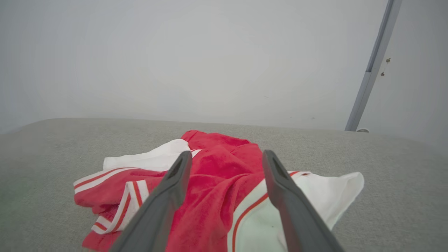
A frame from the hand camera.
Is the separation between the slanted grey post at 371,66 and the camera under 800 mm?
Yes

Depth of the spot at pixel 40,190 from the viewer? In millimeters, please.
~240 mm

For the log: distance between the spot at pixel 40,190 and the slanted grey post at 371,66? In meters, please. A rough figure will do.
~0.75 m

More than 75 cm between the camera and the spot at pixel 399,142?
No

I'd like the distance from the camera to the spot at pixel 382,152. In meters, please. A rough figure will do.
~0.29 m

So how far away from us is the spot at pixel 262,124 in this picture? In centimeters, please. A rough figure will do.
~55 cm

